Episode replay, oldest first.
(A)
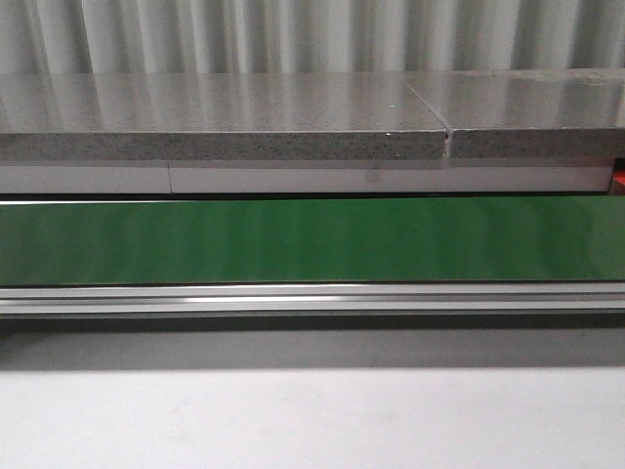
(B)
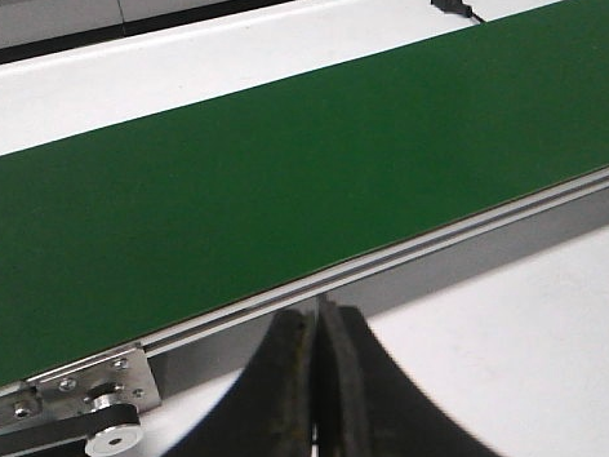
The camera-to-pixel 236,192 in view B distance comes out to 36 centimeters.
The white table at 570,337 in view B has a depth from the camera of 38 centimeters.
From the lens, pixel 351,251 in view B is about 33 centimeters away.
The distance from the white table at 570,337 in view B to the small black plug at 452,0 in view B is 33 centimeters.
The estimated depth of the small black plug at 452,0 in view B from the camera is 57 centimeters.
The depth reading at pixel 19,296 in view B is 32 centimeters.
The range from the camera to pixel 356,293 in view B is 40 centimeters.
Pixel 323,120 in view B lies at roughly 39 centimeters from the camera.
